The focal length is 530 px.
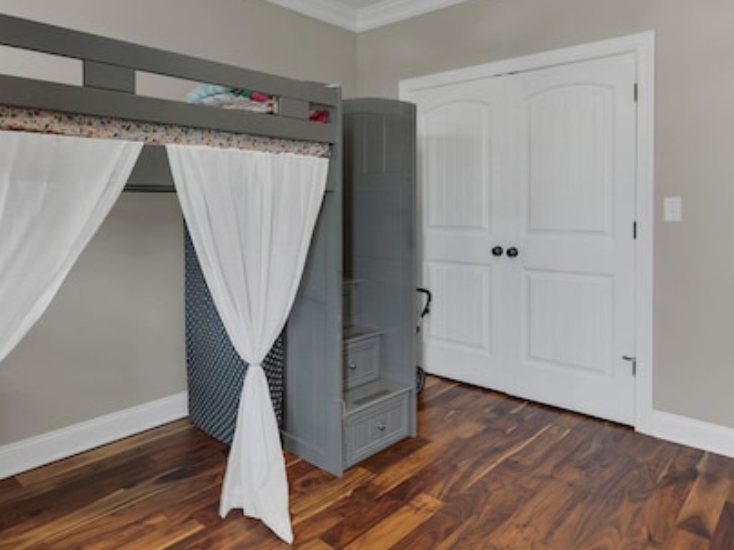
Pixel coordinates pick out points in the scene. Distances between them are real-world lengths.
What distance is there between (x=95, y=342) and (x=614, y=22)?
306 centimetres

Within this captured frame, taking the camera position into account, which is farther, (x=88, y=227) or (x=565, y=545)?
(x=565, y=545)

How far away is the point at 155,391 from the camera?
9.38 feet

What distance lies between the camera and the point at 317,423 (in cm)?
241

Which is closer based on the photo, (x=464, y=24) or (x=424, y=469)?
(x=424, y=469)

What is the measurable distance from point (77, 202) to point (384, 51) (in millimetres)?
2688

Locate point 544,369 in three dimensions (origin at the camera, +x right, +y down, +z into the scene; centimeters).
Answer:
(102, 53, 308)

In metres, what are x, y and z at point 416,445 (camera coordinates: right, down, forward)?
(0.24, 0.82, 2.63)

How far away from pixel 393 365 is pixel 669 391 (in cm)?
136

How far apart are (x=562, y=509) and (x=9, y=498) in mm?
2185

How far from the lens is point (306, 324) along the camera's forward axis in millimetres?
2386

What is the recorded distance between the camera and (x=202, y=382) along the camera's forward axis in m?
2.81

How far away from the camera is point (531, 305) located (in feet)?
10.2

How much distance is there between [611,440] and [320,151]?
6.53ft

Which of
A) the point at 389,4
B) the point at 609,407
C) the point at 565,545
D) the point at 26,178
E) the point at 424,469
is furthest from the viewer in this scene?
the point at 389,4

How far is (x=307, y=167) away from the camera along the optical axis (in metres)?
2.07

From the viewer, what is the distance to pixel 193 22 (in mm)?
2789

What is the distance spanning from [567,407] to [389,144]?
177 centimetres

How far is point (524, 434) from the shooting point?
274cm

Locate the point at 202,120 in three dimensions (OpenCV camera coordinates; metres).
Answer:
(-0.56, -0.53, 1.75)

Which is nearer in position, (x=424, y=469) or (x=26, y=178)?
(x=26, y=178)

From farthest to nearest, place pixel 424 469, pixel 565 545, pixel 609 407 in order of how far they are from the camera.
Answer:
1. pixel 609 407
2. pixel 424 469
3. pixel 565 545

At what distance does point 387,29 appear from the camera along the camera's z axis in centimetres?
356
